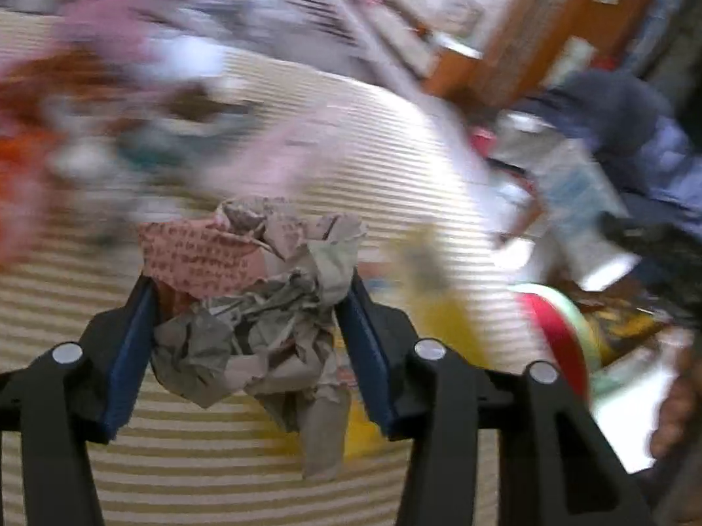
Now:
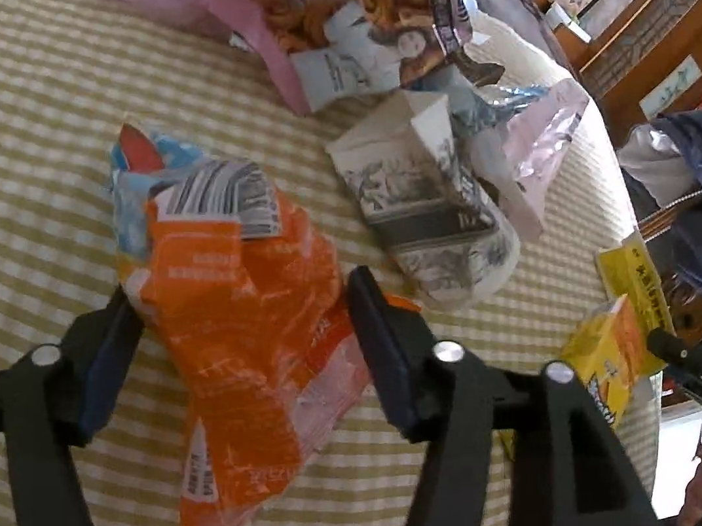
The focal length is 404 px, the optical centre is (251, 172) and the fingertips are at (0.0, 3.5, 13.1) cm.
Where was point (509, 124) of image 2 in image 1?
[235, 148]
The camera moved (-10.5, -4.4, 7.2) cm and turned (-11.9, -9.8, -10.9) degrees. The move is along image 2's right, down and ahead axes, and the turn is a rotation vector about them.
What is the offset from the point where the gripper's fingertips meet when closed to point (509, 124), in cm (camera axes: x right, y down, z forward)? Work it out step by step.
Same point in image 1: (235, 148)
Lens distortion: too large to triangulate
Depth by eye ≈ 20.7 cm
Right of the camera ≈ 15.6 cm
Down from the camera ≈ -2.9 cm
Offset = (right, down, depth) - fingertips = (15.6, -2.9, 20.7) - (0.0, 3.5, 13.1) = (15.6, -6.4, 7.6) cm
Is that point where the fingertips would close? no
